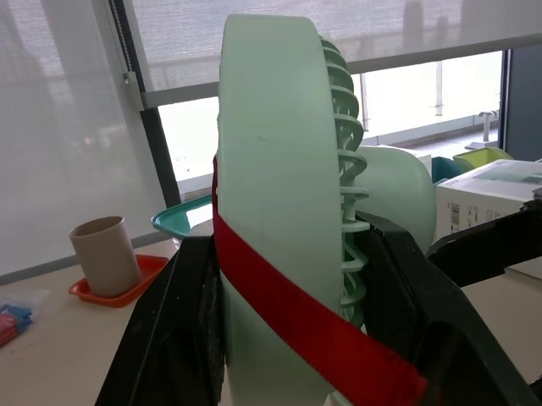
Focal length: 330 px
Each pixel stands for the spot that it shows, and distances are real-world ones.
A straight line from pixel (452, 52) to pixel (91, 13) would be 0.856 metres long.
The depth of pixel (255, 116) is 0.071 metres.
As far as I can tell, pixel (91, 13) is 0.576 metres from the camera.
The distance of pixel (255, 116) from pixel (86, 231) is about 0.469 metres.
